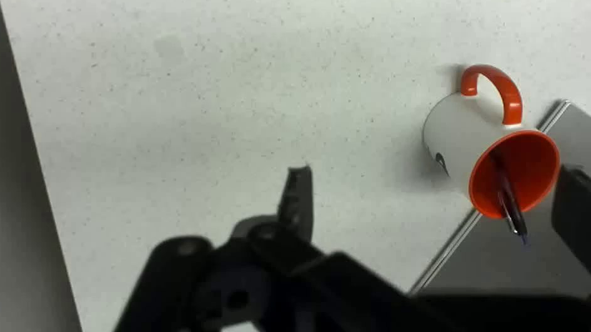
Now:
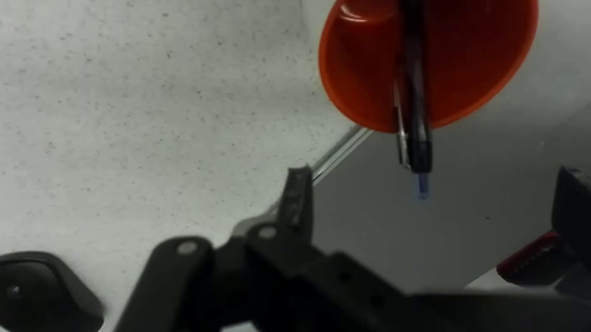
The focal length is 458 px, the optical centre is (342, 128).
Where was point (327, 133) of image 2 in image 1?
[445, 230]
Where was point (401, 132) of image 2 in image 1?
[508, 217]
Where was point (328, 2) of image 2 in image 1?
[471, 165]
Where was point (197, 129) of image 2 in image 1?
[372, 238]
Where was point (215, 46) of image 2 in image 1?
[385, 188]
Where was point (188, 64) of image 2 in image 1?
[370, 200]
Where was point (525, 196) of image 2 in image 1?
hidden
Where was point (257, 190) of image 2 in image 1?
[404, 275]
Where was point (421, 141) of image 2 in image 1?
[519, 220]
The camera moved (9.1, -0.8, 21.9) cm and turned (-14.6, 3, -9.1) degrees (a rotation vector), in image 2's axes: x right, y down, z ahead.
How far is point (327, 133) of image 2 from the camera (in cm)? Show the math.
Same point in image 1: (445, 230)
Lens distortion: small
With the camera's turn undone = (445, 230) rotated by (14.6, -3, 9.1) degrees = (410, 124)
Shift in x = 410 - 327 = 83 px
Pixels from centre = 410 - 342 = 68 px
Depth = (focal length · move right - pixels from centre · move ahead) / shift = (458 · 9.1 - 68 · 21.9) / 83 = (4167.8 - 1489.2) / 83 = 2678.6 / 83 = 32.3 cm
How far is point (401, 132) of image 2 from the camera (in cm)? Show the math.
Same point in image 1: (508, 217)
Lens distortion: small
With the camera's turn undone = (508, 217) rotated by (14.6, -3, 9.1) degrees = (472, 121)
Shift in x = 472 - 401 = 71 px
Pixels from centre = 472 - 342 = 130 px
Depth = (focal length · move right - pixels from centre · move ahead) / shift = (458 · 9.1 - 130 · 21.9) / 71 = (4167.8 - 2847) / 71 = 1320.8 / 71 = 18.6 cm
